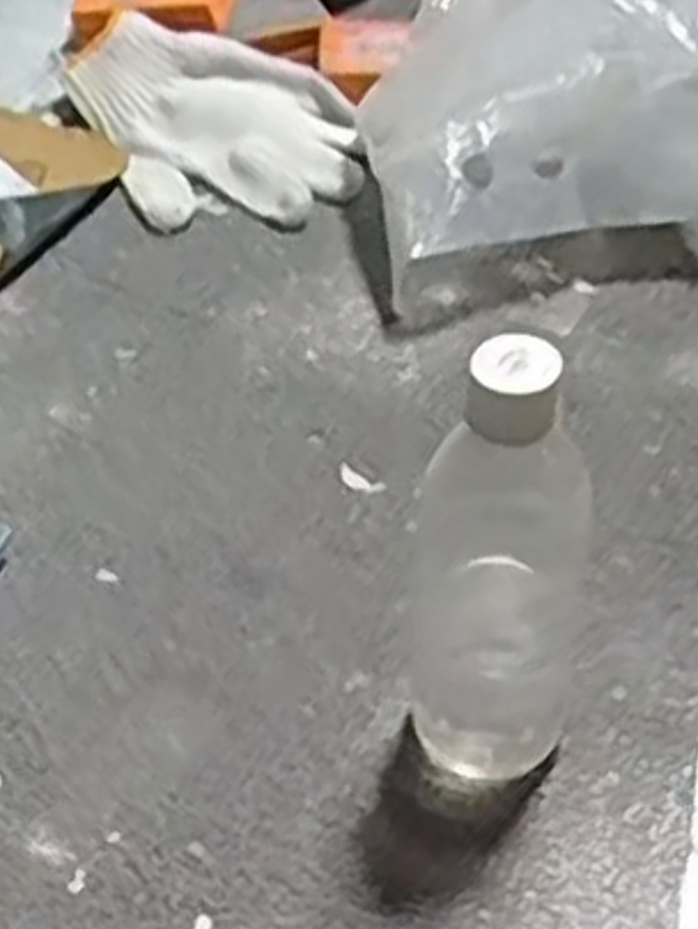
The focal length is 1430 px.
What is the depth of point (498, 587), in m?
0.529
